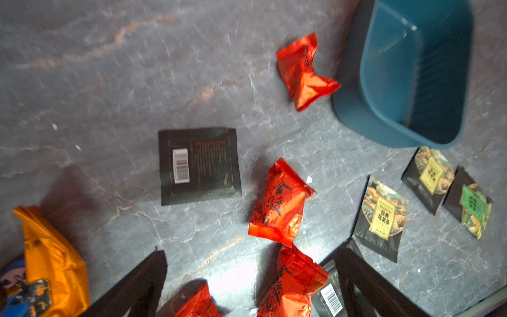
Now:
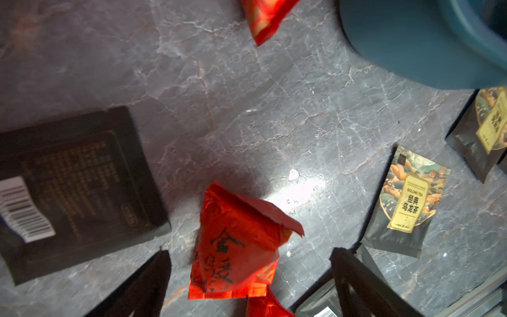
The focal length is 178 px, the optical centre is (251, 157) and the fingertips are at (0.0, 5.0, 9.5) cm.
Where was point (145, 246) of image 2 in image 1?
[226, 202]
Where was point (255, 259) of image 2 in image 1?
[295, 198]
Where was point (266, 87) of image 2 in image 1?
[297, 131]
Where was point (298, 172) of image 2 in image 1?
[312, 179]
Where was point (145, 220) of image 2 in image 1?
[231, 185]
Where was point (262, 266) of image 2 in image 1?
[297, 209]
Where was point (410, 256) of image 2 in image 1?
[390, 261]
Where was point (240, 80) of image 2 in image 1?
[285, 126]
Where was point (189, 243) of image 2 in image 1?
[248, 207]
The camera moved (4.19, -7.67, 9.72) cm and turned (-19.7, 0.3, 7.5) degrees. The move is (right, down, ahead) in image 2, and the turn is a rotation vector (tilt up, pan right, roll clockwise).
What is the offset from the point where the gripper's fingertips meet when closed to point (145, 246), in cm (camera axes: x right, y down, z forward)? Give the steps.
Same point in image 1: (226, 202)
Lens distortion: small
With the camera's turn undone = (226, 202) rotated by (19.7, -0.3, -7.5) degrees = (228, 143)
Shift in y = 143 - 246 = -103 px
Pixels from centre = 143 - 157 = -14 px
Depth = (focal length × move down - pixels from centre × move ahead) / shift = (178 × (-7.67) - (-14) × 9.72) / (-103) = (-1365.26 - (-136.08)) / (-103) = -1229.18 / (-103) = 11.9 cm
Right of the camera ≈ -7.1 cm
Down from the camera ≈ 5.6 cm
From the fingertips = (right, down, depth) - fingertips = (-7.1, 5.6, 11.9) - (0.0, 5.0, 9.5) = (-7.1, 0.6, 2.4) cm
Between the fingers? no
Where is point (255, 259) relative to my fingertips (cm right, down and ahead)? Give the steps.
Same point in image 1: (295, 198)
Lens distortion: small
With the camera's turn undone = (295, 198) rotated by (19.7, -0.3, -7.5) degrees = (294, 130)
Shift in y = 130 - 259 = -129 px
Pixels from centre = 130 - 157 = -27 px
Depth = (focal length × move down - pixels from centre × move ahead) / shift = (178 × (-7.67) - (-27) × 9.72) / (-129) = (-1365.26 - (-262.44)) / (-129) = -1102.82 / (-129) = 8.5 cm
Right of the camera ≈ 0.2 cm
Down from the camera ≈ 4.5 cm
From the fingertips = (right, down, depth) - fingertips = (0.2, 4.5, 8.5) - (0.0, 5.0, 9.5) = (0.2, -0.5, -1.0) cm
Between the fingers? yes
